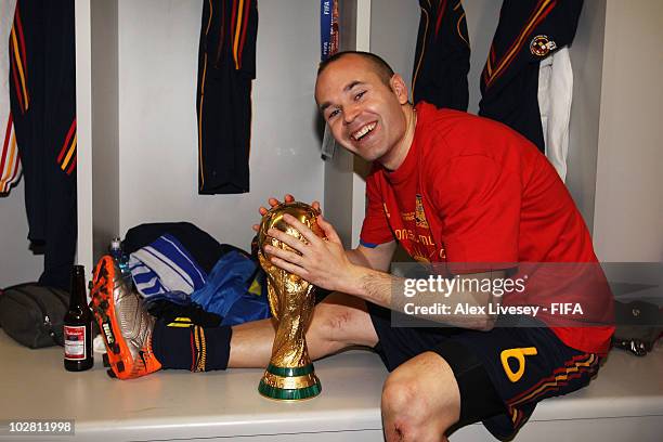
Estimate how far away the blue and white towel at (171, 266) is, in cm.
212.3
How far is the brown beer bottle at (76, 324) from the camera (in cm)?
176.5
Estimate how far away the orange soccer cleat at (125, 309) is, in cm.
168.1
